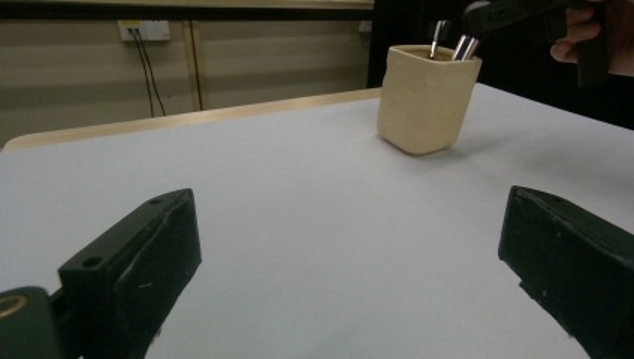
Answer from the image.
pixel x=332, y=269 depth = 22.7 cm
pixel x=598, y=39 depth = 32.2 cm
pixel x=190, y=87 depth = 143.1 cm
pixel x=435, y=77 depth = 32.6 cm
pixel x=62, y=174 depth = 30.5 cm
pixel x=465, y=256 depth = 24.7 cm
